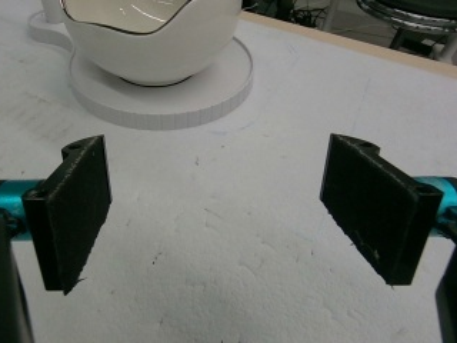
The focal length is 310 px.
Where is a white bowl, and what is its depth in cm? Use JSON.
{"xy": [152, 39], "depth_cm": 19.6}
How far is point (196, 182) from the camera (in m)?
0.20
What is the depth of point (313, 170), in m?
0.21
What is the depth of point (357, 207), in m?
0.09
